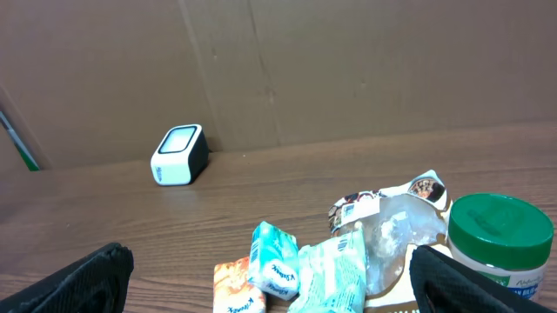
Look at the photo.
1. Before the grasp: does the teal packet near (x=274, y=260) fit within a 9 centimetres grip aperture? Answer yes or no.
yes
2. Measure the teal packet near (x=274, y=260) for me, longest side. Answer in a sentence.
The object referred to as the teal packet near (x=274, y=260) is roughly 7.3 centimetres long.
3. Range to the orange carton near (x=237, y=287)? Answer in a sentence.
Seen from the camera, the orange carton near (x=237, y=287) lies at a depth of 28.5 centimetres.
